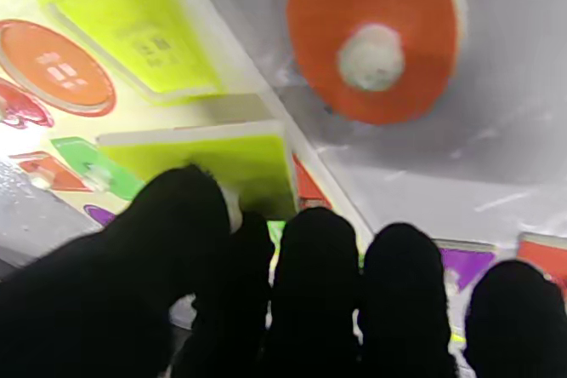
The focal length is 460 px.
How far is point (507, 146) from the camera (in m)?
0.115
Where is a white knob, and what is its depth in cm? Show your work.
Position in the image: (372, 37)
Edges: (370, 23), (370, 91)
Size in the image = 91 − 23 = 68 px
Physical size ≈ 1.4 cm
Depth = focal length × physical size / size in the image = 460 × 1.4 / 68 = 9.5 cm
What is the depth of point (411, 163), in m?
0.136
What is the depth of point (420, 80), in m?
0.105
